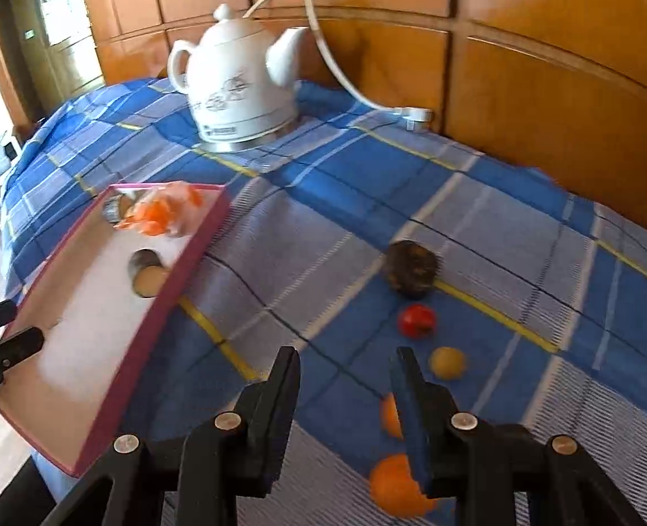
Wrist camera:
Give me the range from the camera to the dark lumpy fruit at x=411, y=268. 259 mm
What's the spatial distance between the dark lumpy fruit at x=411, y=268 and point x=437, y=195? 126 mm
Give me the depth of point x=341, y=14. 413 mm
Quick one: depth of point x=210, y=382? 226 mm
